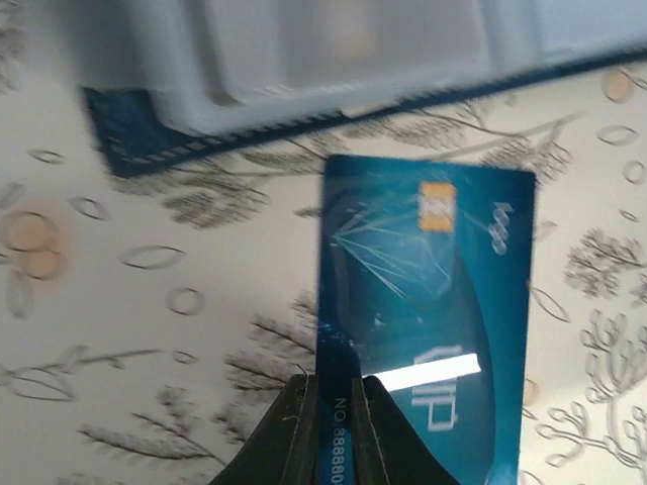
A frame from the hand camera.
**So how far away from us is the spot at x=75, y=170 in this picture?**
84 mm.

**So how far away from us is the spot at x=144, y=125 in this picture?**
81 mm.

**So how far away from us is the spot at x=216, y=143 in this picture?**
89 mm.

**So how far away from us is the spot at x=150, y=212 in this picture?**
88 mm.

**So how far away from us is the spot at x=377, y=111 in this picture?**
96 mm.

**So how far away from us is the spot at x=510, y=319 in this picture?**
106 mm.

